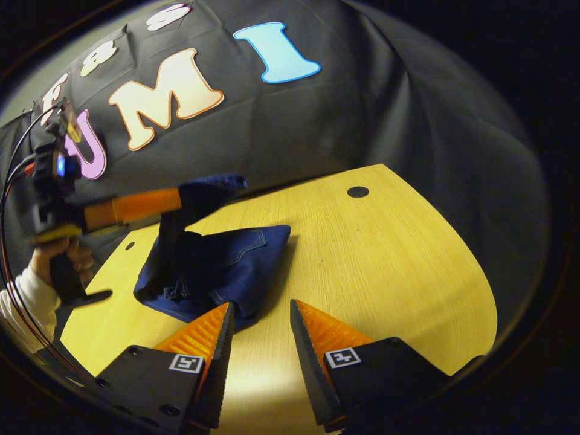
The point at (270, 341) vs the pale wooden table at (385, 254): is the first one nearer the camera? yes
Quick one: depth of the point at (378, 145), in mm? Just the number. 552
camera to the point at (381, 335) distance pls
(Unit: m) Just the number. 0.187
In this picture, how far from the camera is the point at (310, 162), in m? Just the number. 0.578
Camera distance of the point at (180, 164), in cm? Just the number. 52.9
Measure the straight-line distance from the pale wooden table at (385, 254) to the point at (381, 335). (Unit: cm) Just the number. 15.7
